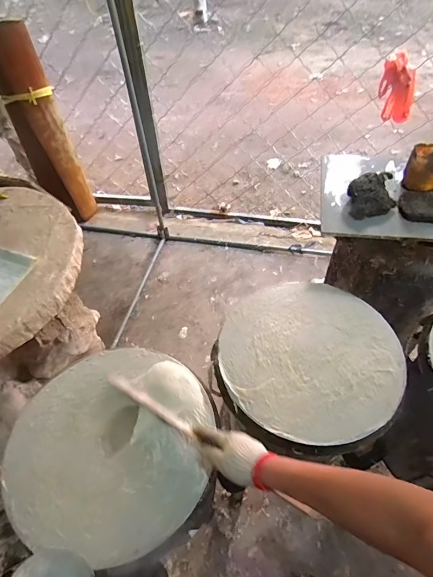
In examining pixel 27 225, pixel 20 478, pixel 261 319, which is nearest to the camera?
pixel 20 478

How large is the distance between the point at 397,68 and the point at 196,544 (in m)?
2.155

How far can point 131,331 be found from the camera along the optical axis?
1.764 metres

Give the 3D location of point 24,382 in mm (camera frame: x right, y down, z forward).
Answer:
(-714, 353, 1268)

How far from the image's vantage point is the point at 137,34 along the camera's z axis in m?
1.822

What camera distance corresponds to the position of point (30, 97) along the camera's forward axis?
197.0 cm

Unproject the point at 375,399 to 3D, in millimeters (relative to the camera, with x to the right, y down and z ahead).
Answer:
(316, 223, 666)

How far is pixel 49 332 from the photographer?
4.178 feet

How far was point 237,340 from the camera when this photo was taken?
0.765 m

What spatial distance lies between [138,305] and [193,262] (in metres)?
0.422

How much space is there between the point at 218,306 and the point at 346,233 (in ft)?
3.562

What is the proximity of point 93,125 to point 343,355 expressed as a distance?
7.603 ft

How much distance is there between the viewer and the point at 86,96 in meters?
2.264

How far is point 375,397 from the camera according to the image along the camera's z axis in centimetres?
67.0

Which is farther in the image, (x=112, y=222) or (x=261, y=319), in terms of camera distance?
(x=112, y=222)

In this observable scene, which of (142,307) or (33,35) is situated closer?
(142,307)

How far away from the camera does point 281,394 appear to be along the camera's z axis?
26.71 inches

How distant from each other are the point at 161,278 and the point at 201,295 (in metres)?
0.285

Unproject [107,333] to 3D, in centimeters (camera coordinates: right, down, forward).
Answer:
(-57.3, 24.1, 180.3)

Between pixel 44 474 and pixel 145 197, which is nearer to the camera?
pixel 44 474

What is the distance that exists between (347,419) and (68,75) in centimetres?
248.8

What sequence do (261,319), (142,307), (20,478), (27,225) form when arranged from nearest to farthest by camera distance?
(20,478)
(261,319)
(27,225)
(142,307)

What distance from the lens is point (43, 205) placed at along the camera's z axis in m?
1.273
